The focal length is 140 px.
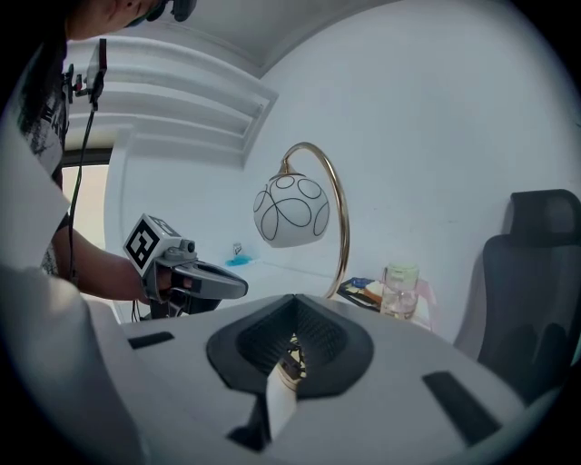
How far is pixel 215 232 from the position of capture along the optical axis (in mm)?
1006

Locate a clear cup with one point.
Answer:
(399, 291)

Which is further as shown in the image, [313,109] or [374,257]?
[313,109]

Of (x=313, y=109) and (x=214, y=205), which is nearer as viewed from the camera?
(x=313, y=109)

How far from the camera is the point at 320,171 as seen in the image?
2.112 ft

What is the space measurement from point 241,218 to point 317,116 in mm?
961

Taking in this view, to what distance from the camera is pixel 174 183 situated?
0.79 meters

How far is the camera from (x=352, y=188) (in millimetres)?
548

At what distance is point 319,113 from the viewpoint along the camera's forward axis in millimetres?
608

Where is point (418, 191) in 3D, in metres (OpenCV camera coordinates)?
(0.450, -0.137, 0.378)

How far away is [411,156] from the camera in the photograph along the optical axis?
1.226 ft

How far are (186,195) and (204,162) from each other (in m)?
0.32

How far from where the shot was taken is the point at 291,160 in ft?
2.50

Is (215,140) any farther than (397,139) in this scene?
Yes

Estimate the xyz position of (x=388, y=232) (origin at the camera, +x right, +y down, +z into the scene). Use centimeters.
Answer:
(37.3, 1.0, 46.5)

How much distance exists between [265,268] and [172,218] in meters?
0.76

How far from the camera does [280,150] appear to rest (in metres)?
0.82

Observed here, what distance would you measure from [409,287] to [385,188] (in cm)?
39.4
